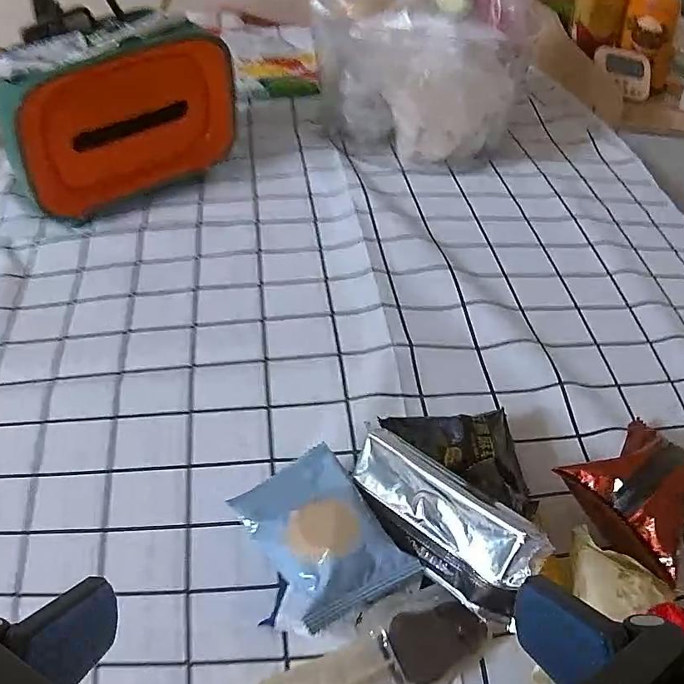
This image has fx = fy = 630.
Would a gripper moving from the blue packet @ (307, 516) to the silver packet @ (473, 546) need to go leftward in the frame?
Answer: no
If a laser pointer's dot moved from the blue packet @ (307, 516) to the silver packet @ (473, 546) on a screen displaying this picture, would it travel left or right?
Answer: right
